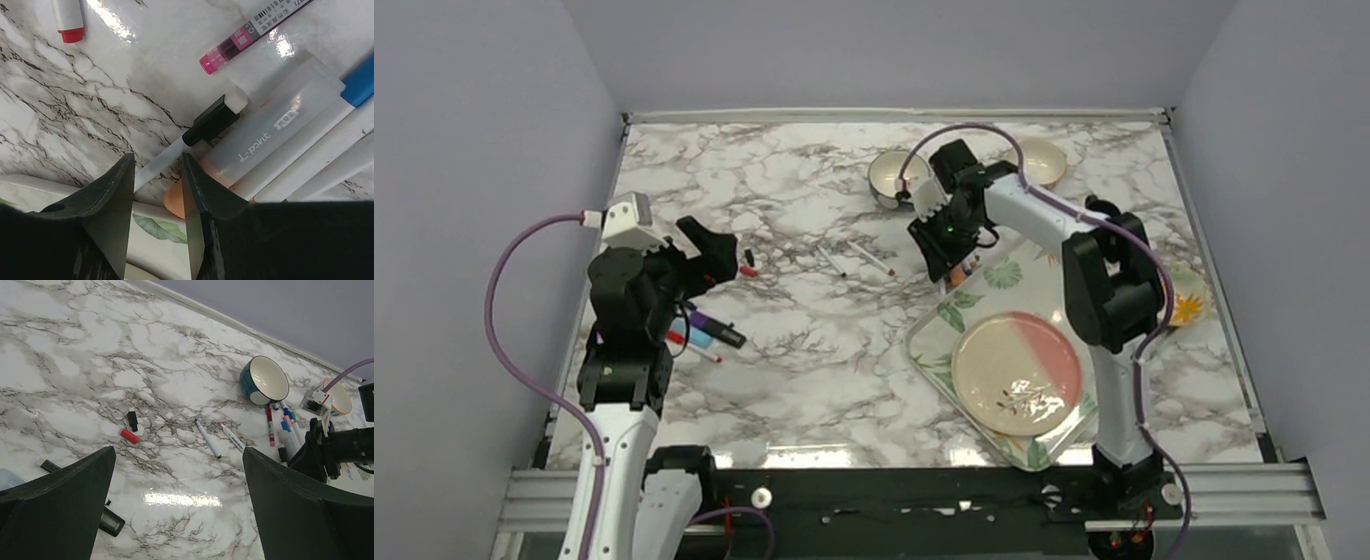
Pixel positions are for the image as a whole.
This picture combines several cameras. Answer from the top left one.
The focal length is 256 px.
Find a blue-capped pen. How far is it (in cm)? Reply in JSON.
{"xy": [361, 80], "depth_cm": 11.1}
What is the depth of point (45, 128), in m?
0.172
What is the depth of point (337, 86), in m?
0.115
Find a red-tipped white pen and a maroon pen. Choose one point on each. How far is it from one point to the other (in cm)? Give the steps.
Red-tipped white pen: at (65, 9), depth ≈ 12.1 cm
Maroon pen: at (270, 17), depth ≈ 10.8 cm
Difference in the image plane ≈ 9.3 cm
Depth difference = 12.1 - 10.8 = 1.3 cm
Total distance = √(difference in the image plane² + depth difference²) = √(9.3² + 1.3²) = 9.4 cm
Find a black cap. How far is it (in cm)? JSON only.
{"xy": [215, 119], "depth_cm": 13.2}
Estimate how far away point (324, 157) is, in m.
0.129
